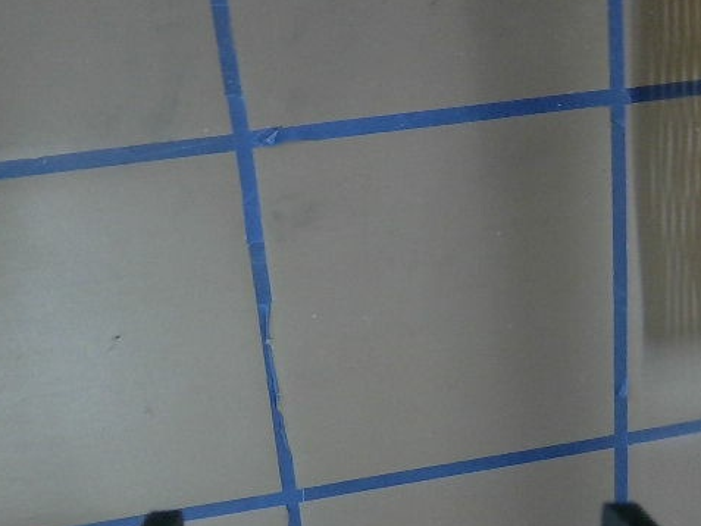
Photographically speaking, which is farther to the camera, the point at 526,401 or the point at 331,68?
the point at 526,401

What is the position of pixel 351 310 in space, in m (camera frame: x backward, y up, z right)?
(-0.441, -0.031, 0.001)

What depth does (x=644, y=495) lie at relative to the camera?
0.506 m

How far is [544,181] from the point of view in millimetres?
441

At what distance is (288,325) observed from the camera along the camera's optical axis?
1.434ft

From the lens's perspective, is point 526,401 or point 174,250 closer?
point 174,250

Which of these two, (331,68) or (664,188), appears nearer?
(331,68)

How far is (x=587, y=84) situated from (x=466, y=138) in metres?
0.084

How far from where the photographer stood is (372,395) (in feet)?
1.497

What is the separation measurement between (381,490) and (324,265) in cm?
16.7

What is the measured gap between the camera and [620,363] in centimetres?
47.9

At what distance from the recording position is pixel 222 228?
1.370 ft

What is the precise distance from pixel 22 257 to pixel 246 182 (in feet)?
0.461

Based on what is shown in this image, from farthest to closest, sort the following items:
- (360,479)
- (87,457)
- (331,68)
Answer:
1. (360,479)
2. (87,457)
3. (331,68)

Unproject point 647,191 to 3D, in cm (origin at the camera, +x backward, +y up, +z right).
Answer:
(-45.3, 4.7, 19.7)

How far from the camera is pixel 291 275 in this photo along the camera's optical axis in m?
0.430

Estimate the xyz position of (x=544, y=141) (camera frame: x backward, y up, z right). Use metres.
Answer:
(-0.436, 0.077, 0.124)

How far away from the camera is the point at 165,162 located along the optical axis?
1.327 ft

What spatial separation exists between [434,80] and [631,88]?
130 millimetres

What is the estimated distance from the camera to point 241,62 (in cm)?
39.8

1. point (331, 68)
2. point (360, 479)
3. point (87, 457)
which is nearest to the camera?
point (331, 68)

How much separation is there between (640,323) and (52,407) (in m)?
0.396

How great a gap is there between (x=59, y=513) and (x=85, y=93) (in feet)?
0.888
